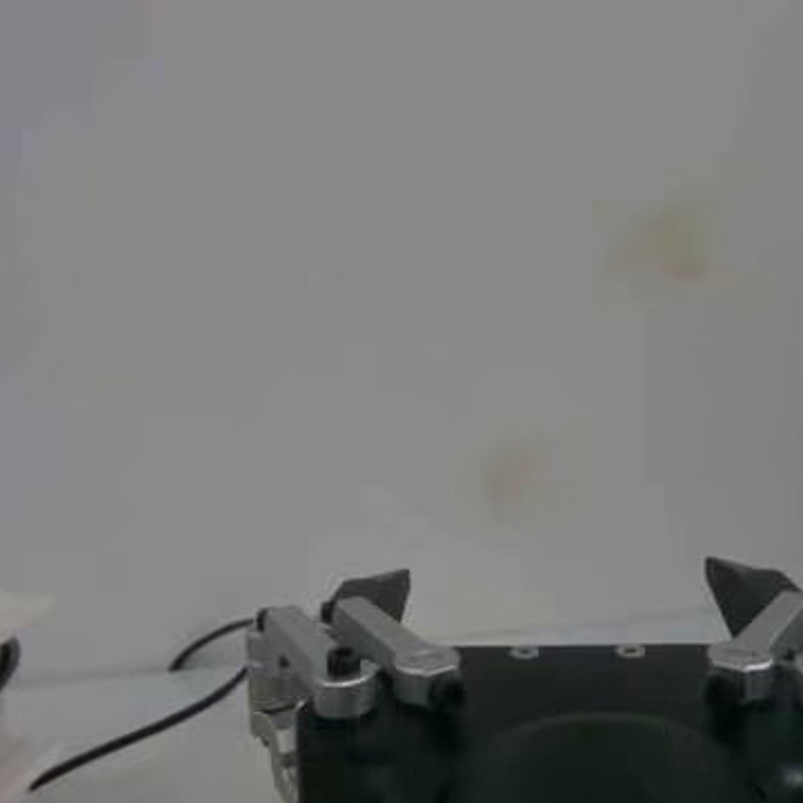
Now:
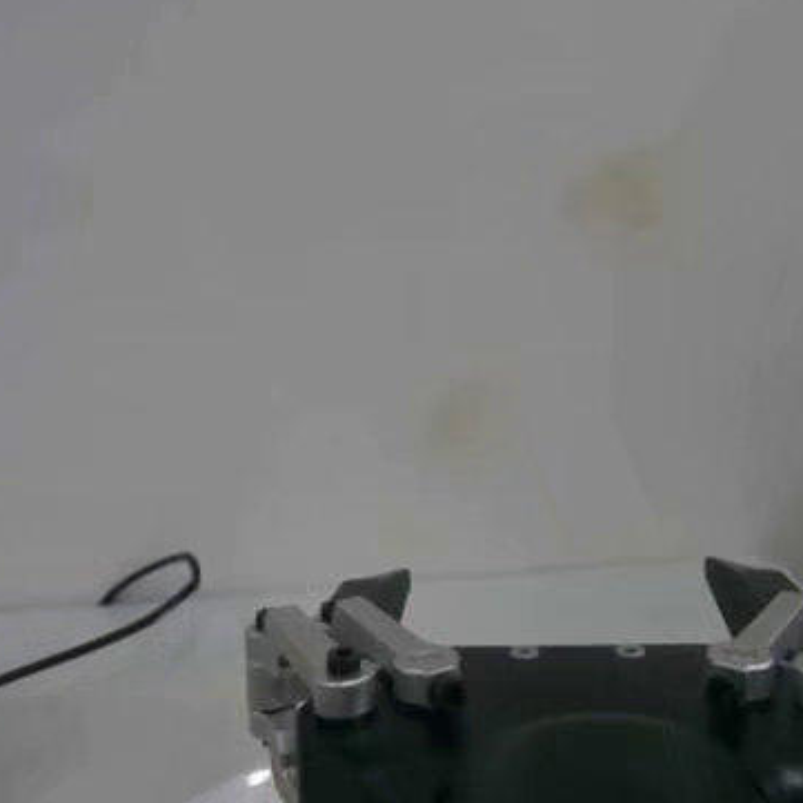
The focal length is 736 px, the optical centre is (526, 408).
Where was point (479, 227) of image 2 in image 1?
[527, 289]
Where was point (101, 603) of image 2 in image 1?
[170, 669]
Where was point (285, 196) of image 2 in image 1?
[337, 269]
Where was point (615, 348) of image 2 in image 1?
[667, 401]
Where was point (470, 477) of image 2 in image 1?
[527, 535]
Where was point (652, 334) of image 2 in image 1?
[705, 386]
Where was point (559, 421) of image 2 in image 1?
[614, 477]
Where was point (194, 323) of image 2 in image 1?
[253, 395]
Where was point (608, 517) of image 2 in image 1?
[667, 571]
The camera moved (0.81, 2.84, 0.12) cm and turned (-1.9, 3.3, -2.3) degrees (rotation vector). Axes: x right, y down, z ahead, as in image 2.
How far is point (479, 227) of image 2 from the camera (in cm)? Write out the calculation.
In image 1: (527, 289)
Lens distortion: small
Corrected for the turn = (527, 289) rotated by (1.9, -3.3, 2.3) degrees = (490, 263)
Shift in y = 263 - 227 = 36 px
Pixels from centre = 263 - 408 = -145 px
Depth = (focal length × move down - pixels from centre × move ahead) / shift = (736 × 2.84 - (-145) × 0.12) / 36 = (2090.24 - (-17.4)) / 36 = 2107.64 / 36 = 58.5 cm
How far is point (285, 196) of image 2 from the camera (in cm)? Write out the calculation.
In image 1: (337, 269)
Lens distortion: small
Corrected for the turn = (337, 269) rotated by (1.9, -3.3, 2.3) degrees = (296, 232)
Shift in y = 232 - 196 = 36 px
Pixels from centre = 232 - 408 = -176 px
Depth = (focal length × move down - pixels from centre × move ahead) / shift = (736 × 2.84 - (-176) × 0.12) / 36 = (2090.24 - (-21.12)) / 36 = 2111.36 / 36 = 58.6 cm
